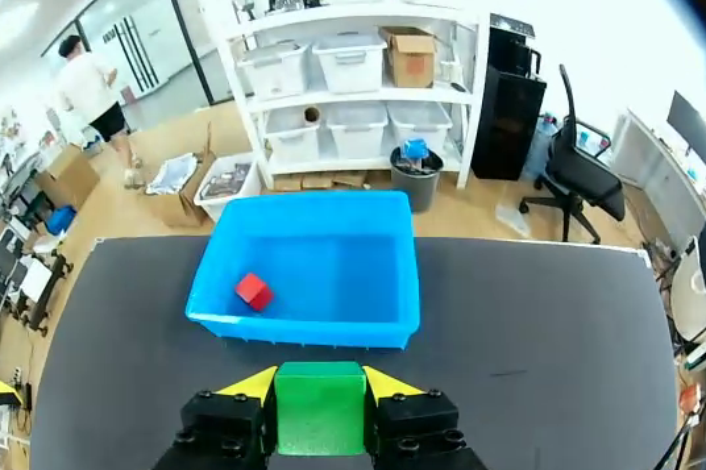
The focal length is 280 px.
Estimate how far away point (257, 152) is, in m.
1.381
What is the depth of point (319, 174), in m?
1.524
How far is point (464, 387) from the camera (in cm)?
24.0
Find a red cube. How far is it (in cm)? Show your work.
Pixel: (253, 292)
Opposite edges: (241, 279), (266, 304)
Size in the image = √((266 − 241)² + (304 − 279)²) = 35 px
Actual size ≈ 4.1 cm
Depth = focal length × actual size ÷ size in the image = 280 × 4.1 ÷ 35 = 32.8 cm
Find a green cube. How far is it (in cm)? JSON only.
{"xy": [319, 408], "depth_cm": 9.2}
